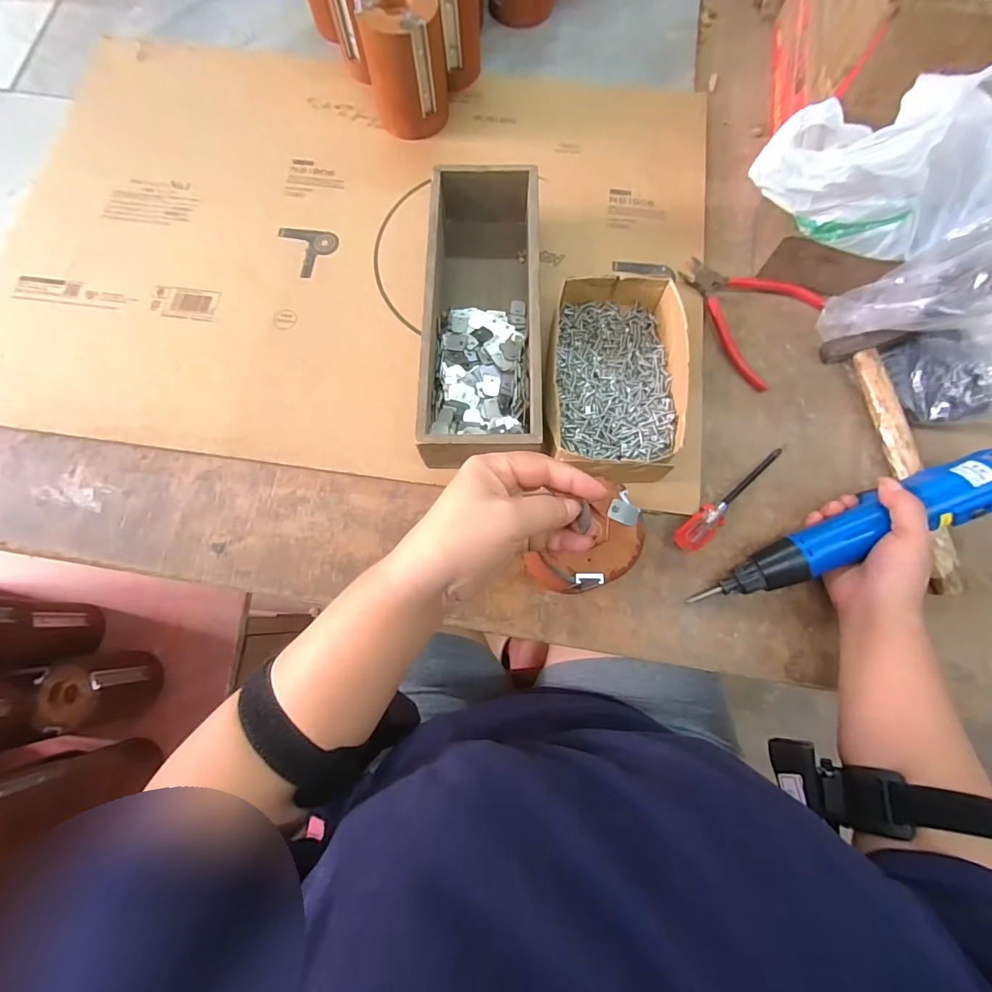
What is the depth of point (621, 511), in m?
0.314
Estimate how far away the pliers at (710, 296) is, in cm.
45.8
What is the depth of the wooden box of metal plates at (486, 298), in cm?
42.1
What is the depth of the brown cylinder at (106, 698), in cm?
56.0
